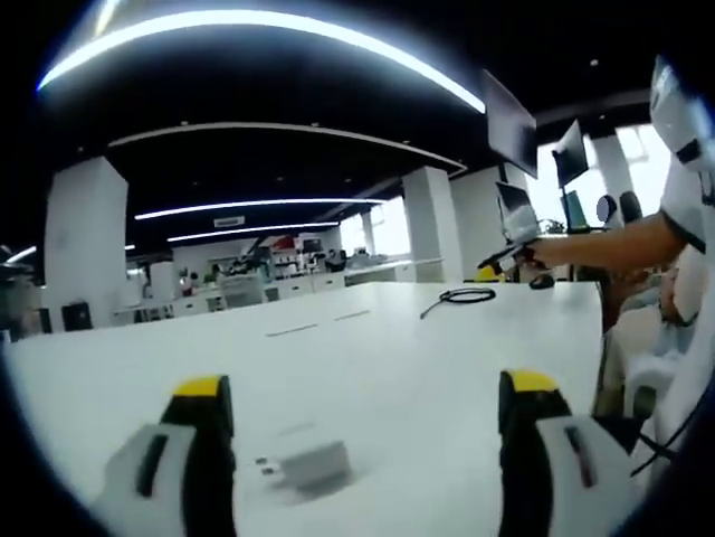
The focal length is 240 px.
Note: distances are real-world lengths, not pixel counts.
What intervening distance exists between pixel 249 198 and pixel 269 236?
163.5 centimetres

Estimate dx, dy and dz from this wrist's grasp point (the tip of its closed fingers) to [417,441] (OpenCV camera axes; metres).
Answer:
(0.049, 0.095, 0.029)

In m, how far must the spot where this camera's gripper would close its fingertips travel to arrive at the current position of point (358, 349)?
0.286

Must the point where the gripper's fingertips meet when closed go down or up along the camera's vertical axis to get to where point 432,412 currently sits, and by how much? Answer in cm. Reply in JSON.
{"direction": "down", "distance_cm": 9.0}

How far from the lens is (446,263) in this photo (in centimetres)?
454.6

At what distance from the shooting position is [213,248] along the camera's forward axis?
18.009 ft

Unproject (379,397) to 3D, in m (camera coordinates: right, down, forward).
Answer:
(0.019, 0.146, 0.235)

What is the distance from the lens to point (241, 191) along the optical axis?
4.270 metres

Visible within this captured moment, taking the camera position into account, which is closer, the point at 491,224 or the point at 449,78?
the point at 449,78

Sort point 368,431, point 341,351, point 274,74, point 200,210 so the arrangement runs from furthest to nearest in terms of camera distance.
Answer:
point 200,210, point 274,74, point 341,351, point 368,431

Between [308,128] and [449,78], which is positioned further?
[308,128]

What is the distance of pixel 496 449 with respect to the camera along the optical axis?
116 millimetres

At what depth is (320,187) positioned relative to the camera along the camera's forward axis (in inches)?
199.39

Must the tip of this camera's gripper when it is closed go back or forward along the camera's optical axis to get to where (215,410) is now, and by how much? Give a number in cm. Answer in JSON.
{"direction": "back", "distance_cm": 5.6}

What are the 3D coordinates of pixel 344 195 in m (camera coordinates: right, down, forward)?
(-0.445, -1.844, 5.812)

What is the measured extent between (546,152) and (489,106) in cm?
440.0

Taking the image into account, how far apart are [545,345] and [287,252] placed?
6.311m

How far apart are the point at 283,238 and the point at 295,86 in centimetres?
449.1

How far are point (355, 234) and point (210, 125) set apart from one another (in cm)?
474.6

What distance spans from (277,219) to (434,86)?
504.2 cm

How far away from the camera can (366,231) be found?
6.240 meters

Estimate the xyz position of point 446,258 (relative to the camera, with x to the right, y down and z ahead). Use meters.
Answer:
(1.704, -0.174, 4.555)

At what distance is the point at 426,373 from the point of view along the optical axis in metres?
0.274

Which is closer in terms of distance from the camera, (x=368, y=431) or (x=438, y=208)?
(x=368, y=431)

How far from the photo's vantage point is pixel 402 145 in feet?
11.817

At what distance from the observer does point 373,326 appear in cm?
53.1

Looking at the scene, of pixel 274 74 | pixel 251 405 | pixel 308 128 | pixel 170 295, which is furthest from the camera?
pixel 308 128
